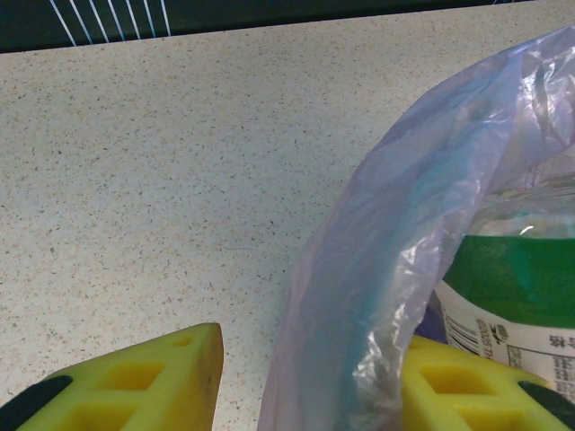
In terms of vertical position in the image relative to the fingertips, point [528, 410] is further down.
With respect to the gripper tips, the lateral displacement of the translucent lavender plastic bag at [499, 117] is 3.8 cm right.
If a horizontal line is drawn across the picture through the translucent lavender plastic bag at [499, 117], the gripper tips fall below it.
